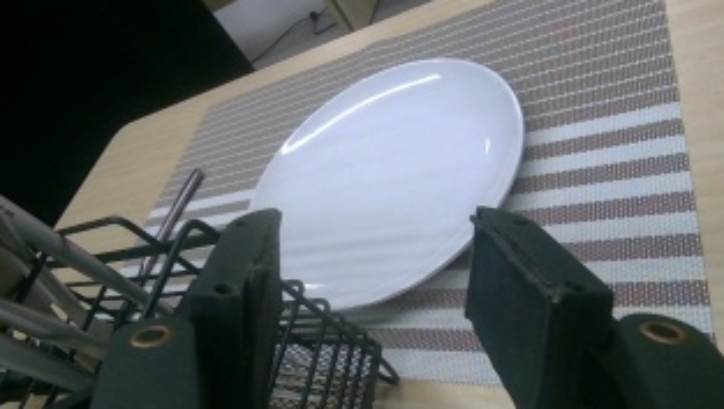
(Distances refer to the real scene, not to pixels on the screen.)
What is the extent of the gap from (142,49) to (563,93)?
149.6cm

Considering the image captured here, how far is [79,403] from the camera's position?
6.3cm

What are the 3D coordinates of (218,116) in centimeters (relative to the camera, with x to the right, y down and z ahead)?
(-15.9, -9.7, 54.8)

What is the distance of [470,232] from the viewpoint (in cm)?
26.0

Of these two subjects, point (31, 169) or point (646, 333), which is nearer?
point (646, 333)

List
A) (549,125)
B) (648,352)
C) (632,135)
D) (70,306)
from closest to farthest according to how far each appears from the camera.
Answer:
(648,352)
(70,306)
(632,135)
(549,125)

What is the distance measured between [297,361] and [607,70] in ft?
0.803

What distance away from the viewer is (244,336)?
0.073 meters

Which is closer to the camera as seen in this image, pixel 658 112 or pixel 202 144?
pixel 658 112

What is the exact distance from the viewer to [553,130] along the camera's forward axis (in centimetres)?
29.3

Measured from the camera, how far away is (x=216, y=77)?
163.4 centimetres

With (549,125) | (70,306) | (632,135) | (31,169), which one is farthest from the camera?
(31,169)

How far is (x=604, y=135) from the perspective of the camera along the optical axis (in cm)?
27.3

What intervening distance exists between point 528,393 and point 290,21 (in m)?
2.425

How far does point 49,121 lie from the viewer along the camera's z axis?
4.367 ft

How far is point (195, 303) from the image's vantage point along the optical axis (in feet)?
0.230

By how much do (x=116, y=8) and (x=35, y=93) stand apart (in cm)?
34.0

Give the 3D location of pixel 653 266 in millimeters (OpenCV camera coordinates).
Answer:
(123, 27, 220)

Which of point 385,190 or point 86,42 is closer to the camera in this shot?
point 385,190

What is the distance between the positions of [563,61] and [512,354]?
283 mm

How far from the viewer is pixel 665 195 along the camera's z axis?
23.7 cm

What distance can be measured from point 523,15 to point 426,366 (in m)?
0.266

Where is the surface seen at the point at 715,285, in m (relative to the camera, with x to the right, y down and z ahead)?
(0.138, 0.032, 0.204)
